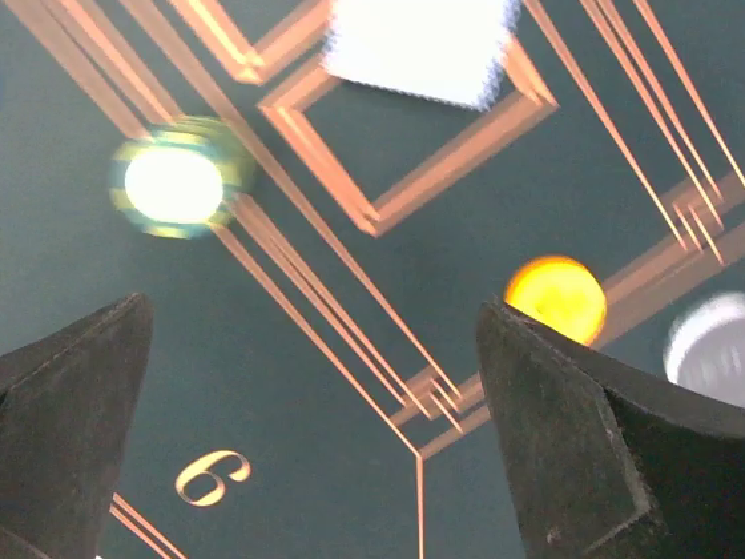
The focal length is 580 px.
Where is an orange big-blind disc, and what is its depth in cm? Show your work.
Location: (556, 293)
Endpoints: (519, 270), (604, 317)
Apparent size = √((604 − 519)² + (317 − 270)²) = 97 px
Real size ≈ 5.2 cm
Depth = focal length × real size / apparent size = 580 × 5.2 / 97 = 31.1 cm
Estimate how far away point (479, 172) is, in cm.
28.1
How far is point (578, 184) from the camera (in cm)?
28.3
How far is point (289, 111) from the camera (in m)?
0.271
